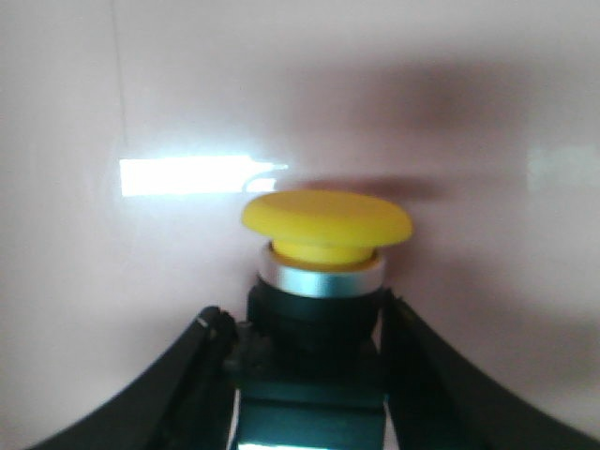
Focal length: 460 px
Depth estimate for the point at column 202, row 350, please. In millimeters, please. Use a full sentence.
The point at column 202, row 350 sits 95 mm from the camera.
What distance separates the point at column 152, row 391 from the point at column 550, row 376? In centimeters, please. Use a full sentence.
The vector from the point at column 152, row 391 to the point at column 550, row 376 has a length of 13.6 cm.
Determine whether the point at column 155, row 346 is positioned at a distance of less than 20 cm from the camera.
Yep.
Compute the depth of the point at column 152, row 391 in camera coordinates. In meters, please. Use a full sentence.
The z-distance from the camera to the point at column 152, row 391 is 0.076 m.
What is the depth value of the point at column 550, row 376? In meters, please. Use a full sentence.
From the lens, the point at column 550, row 376 is about 0.155 m away.
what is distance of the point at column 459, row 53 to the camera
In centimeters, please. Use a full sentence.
From where the picture was taken, the point at column 459, row 53 is about 14.2 cm away.
